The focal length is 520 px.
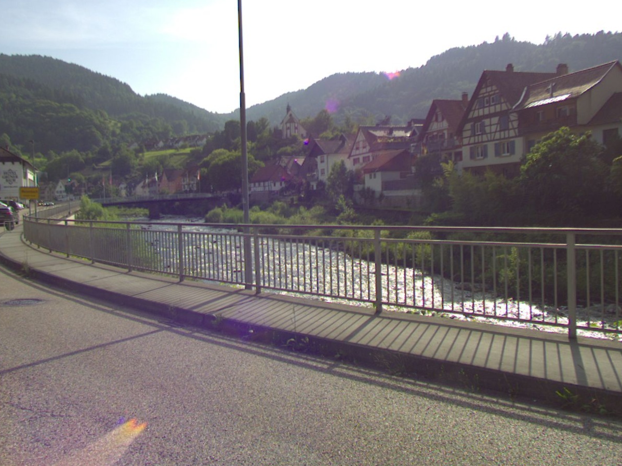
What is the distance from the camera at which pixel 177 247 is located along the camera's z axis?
34.3ft

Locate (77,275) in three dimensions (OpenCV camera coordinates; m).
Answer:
(-5.65, 1.02, 12.04)

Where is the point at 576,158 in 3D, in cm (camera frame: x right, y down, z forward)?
(2006, -559, 4210)

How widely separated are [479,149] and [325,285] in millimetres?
54791

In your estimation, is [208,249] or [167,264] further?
[167,264]

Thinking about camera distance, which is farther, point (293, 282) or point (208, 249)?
point (208, 249)

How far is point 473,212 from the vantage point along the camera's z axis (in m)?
50.6

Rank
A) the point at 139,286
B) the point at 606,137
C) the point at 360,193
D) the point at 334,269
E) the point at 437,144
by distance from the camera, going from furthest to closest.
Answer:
the point at 360,193
the point at 437,144
the point at 606,137
the point at 139,286
the point at 334,269

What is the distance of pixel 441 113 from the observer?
6871cm

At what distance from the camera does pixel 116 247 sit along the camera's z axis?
12.7 metres

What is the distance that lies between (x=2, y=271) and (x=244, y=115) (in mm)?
9989

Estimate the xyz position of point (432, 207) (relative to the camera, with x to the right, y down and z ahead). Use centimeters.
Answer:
(1309, -272, 5872)

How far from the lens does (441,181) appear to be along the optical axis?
181 feet

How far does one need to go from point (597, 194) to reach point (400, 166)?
3710 cm

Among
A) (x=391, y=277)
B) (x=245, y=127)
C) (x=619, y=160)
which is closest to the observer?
(x=391, y=277)

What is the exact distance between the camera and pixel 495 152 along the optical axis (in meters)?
56.6

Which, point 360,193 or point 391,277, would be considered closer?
point 391,277

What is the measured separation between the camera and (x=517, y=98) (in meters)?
54.7

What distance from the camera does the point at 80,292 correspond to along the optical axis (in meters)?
10.6

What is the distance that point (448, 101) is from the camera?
7061cm

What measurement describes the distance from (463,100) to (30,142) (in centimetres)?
5421

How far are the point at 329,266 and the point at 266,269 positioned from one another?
135 centimetres

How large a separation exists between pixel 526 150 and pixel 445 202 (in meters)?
8.82
